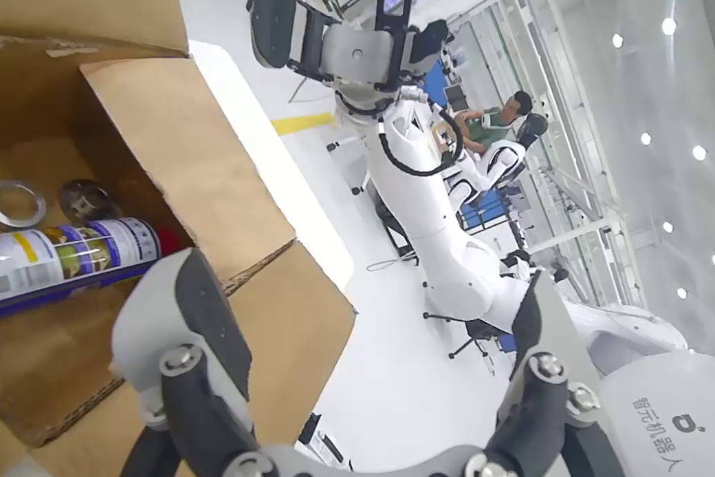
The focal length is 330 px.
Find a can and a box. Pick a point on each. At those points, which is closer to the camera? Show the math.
Can: at (49, 270), depth ≈ 25.2 cm
Box: at (213, 170), depth ≈ 33.7 cm
Compare the depths: 25.2 < 33.7
Answer: can
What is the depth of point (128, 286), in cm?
35.9
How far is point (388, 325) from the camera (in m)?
2.412
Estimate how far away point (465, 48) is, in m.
6.829
